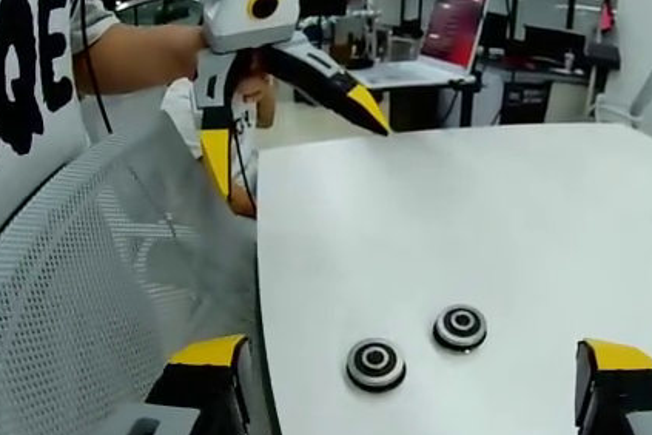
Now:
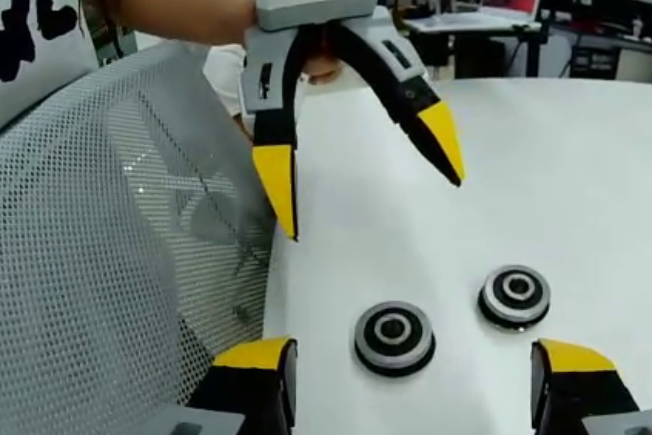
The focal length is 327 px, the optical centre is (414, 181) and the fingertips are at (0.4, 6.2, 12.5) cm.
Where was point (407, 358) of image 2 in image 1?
[388, 378]
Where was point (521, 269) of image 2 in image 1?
[464, 307]
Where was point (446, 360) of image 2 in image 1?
[415, 378]
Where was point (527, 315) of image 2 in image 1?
[471, 340]
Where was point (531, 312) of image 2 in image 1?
[473, 338]
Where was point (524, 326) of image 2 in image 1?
[469, 349]
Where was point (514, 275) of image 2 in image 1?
[458, 312]
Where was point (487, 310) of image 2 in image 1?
[441, 339]
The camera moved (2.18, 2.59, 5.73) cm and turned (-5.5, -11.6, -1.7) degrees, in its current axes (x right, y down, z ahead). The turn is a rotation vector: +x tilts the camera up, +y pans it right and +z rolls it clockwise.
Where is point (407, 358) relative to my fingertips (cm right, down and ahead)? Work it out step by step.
In image 1: (388, 378)
Lens distortion: too large to triangulate
Depth by eye ≈ 14.6 cm
Right of the camera ≈ -0.3 cm
Down from the camera ≈ 8.8 cm
From the fingertips = (right, down, depth) - fingertips = (-0.3, 8.8, 14.6) - (0.4, 6.2, 12.5) = (-0.7, 2.6, 2.1) cm
Between the fingers? no
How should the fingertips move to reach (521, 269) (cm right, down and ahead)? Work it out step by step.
In image 1: (464, 307)
Lens distortion: too large to triangulate
Depth by eye ≈ 19.1 cm
Right of the camera ≈ 6.7 cm
Down from the camera ≈ 5.5 cm
From the fingertips = (right, down, depth) - fingertips = (6.7, 5.5, 19.1) - (0.4, 6.2, 12.5) = (6.3, -0.7, 6.6) cm
Between the fingers? no
